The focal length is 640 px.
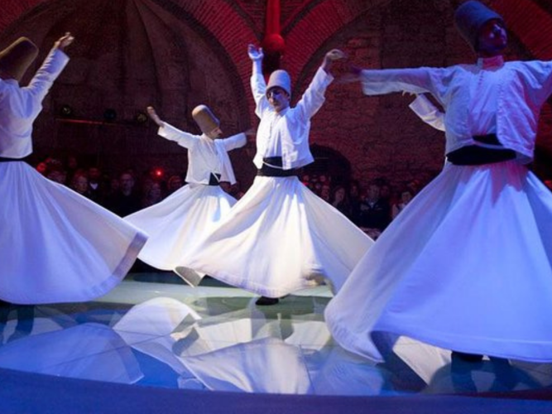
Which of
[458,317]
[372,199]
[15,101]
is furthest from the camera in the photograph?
[372,199]

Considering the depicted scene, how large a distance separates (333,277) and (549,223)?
81.6 inches

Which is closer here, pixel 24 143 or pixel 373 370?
pixel 373 370

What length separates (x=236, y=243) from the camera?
5458 mm

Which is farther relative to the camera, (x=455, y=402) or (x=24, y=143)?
(x=24, y=143)

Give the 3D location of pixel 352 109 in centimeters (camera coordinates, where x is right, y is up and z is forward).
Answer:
(143, 183, 1197)

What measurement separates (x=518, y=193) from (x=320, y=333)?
1.74 meters

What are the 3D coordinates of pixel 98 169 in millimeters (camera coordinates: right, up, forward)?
(-3426, 728, 12332)

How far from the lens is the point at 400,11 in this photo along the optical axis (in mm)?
11860

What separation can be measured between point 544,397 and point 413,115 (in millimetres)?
9661

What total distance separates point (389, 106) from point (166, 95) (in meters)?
4.38

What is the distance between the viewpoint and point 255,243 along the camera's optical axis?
5.39 metres

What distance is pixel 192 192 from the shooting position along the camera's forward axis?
7.86m

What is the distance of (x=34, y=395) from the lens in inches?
105

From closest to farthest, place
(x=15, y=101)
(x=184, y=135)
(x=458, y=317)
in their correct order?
(x=458, y=317)
(x=15, y=101)
(x=184, y=135)

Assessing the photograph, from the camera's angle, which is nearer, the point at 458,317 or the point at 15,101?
the point at 458,317

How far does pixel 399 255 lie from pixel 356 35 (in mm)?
8854

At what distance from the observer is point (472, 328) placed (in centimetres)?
297

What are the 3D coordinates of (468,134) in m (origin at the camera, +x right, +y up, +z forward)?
(1.08, 0.41, 3.56)

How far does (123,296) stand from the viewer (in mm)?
6329

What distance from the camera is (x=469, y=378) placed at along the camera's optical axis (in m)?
3.26

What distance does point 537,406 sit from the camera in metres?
2.59

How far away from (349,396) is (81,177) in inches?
296
